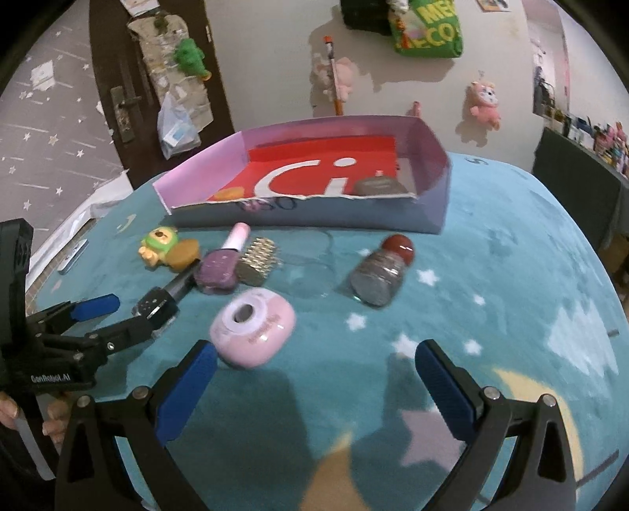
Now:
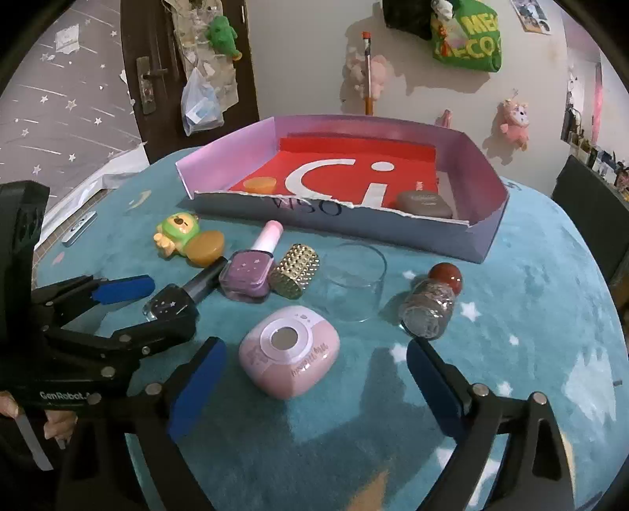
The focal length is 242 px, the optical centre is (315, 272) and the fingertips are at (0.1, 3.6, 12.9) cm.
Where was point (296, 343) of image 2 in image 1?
[253, 316]
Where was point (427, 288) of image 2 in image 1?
[374, 257]
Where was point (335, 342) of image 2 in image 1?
[290, 315]
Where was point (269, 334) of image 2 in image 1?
[230, 312]
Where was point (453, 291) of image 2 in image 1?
[402, 258]
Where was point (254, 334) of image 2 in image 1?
[219, 314]
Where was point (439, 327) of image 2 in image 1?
[389, 292]
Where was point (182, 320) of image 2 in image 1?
[158, 314]
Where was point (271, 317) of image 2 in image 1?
[234, 299]
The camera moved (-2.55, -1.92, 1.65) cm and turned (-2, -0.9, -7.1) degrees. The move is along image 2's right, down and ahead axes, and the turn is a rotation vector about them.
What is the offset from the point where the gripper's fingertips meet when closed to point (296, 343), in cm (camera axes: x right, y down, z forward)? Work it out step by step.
In image 1: (253, 316)
Lens distortion: small
Without the rotation = (253, 316) rotated by (2, 0.9, 7.1) degrees = (253, 300)
Disparity in x = 253 - 296 = -43 px
Pixels from centre = 253 - 315 = -62 px
Depth = (focal length * move right - pixels from centre * move ahead) / disparity = (242 * (-2.55) - (-62) * 1.65) / (-43) = (-617.1 - (-102.3)) / (-43) = -514.8 / (-43) = 12.0 cm
Right of the camera = (x - centre x) * depth / focal length = (296 - 315) * 12.0 / 242 = -0.9 cm
Down from the camera = (y - centre y) * depth / focal length = (343 - 272) * 12.0 / 242 = 3.5 cm
From the fingertips = (right, down, depth) - fingertips = (-0.9, 3.5, 12.0) - (0.1, 3.6, 12.9) = (-1.0, -0.1, -0.9) cm
Would closing now pinch that exact spot? yes
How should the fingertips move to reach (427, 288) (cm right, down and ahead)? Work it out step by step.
In image 1: (374, 257)
Lens distortion: too large to triangulate
Depth by eye ~ 12.9 cm
Right of the camera ~ 6.5 cm
Down from the camera ~ 0.9 cm
From the fingertips = (right, down, depth) - fingertips = (6.5, 0.9, 12.9) - (0.1, 3.6, 12.9) = (6.4, -2.7, 0.0) cm
Would closing now pinch that exact spot? no
